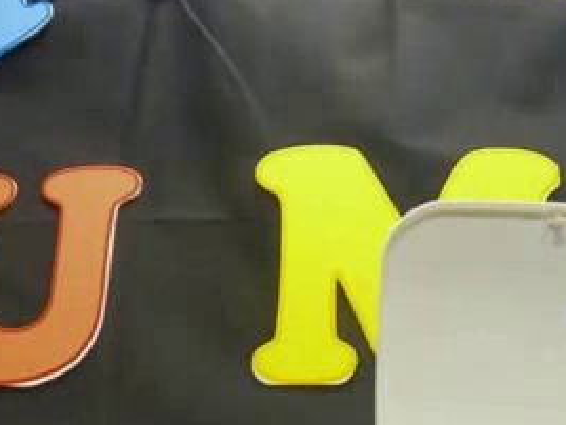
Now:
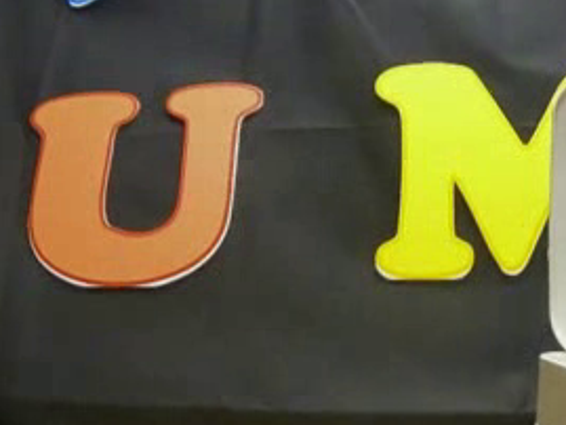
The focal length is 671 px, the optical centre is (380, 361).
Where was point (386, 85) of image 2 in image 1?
[267, 170]
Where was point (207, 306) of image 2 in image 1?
[80, 407]
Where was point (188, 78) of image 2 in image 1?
[66, 159]
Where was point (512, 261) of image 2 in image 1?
hidden
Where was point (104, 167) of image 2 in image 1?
out of view
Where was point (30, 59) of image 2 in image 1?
out of view
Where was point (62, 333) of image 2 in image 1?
out of view
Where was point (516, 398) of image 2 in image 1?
out of view
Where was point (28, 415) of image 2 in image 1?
out of view
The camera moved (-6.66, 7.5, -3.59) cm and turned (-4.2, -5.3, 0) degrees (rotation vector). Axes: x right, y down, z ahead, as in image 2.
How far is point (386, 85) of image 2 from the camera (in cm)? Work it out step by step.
Match in image 1: (267, 170)
Lens distortion: too large to triangulate
Depth by eye ≈ 73.5 cm
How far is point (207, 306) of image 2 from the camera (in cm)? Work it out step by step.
Match in image 1: (80, 407)
Lens distortion: too large to triangulate
Depth by eye ≈ 73.3 cm
